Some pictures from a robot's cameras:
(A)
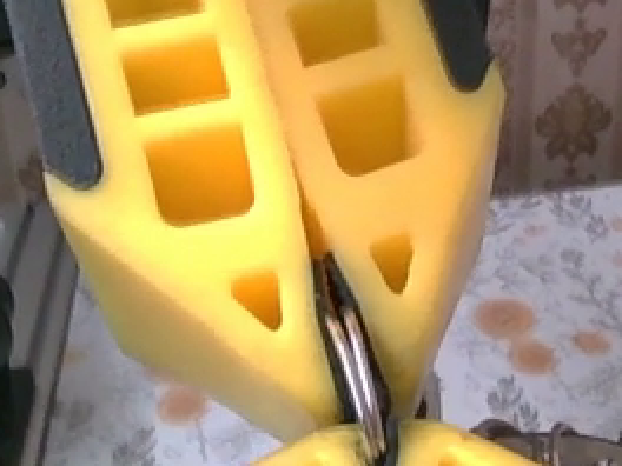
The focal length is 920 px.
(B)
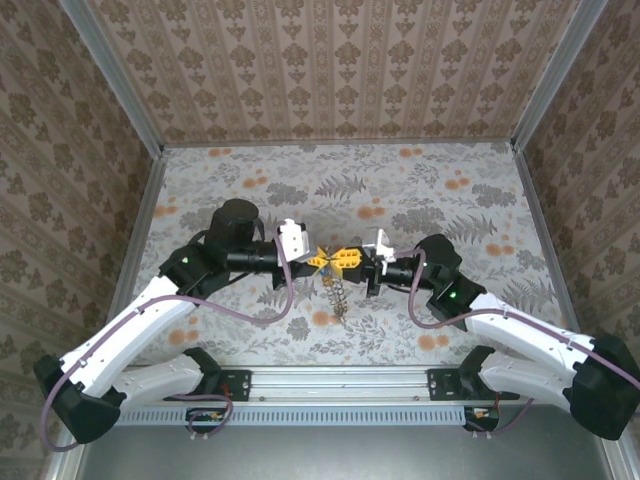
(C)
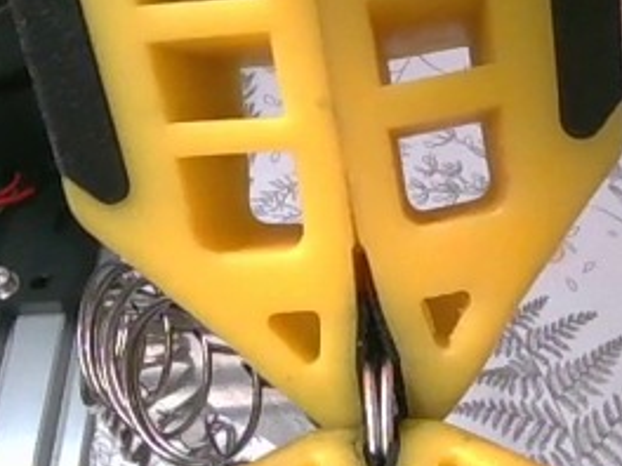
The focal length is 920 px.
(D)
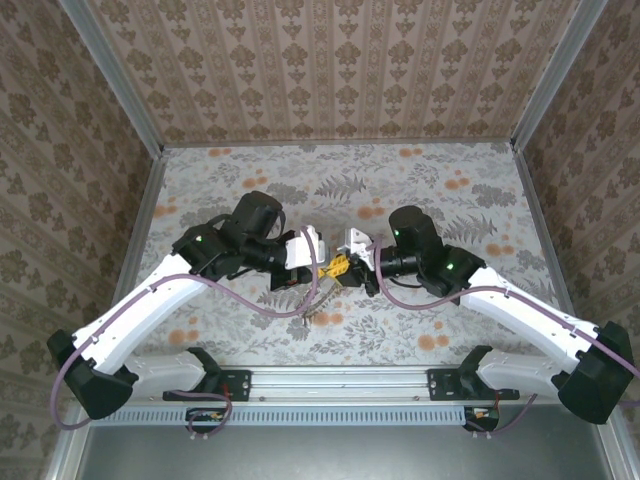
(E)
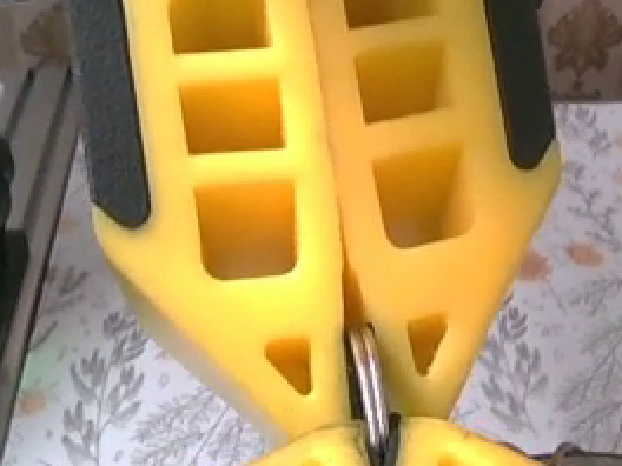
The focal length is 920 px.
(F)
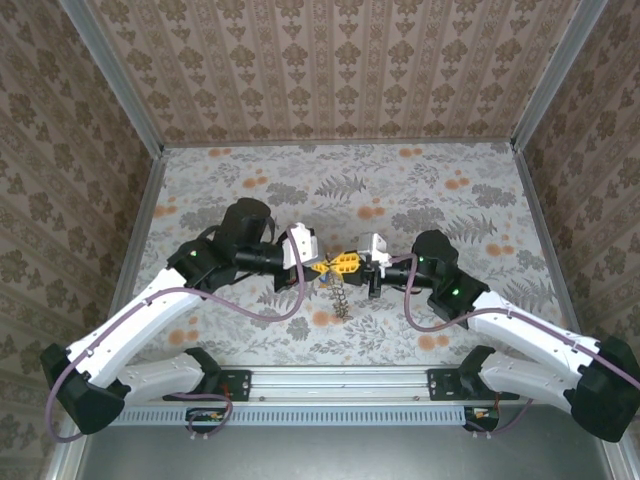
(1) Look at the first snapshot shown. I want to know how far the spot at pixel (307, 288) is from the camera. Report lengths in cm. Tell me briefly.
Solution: Roughly 9.6cm from the viewpoint.
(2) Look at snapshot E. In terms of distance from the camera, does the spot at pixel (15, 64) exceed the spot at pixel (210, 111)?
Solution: Yep
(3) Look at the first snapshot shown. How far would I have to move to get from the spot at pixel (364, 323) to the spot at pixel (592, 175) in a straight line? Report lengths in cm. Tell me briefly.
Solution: About 75.2cm.
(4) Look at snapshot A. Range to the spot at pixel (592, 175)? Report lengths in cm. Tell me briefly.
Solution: I'd estimate 80.3cm.
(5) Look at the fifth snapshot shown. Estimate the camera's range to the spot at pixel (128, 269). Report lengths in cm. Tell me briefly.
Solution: Maybe 9.7cm.
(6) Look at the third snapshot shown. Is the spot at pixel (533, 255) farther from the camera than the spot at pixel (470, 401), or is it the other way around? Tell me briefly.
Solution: The spot at pixel (470, 401) is further.
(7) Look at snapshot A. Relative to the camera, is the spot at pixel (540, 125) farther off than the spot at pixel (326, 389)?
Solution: Yep
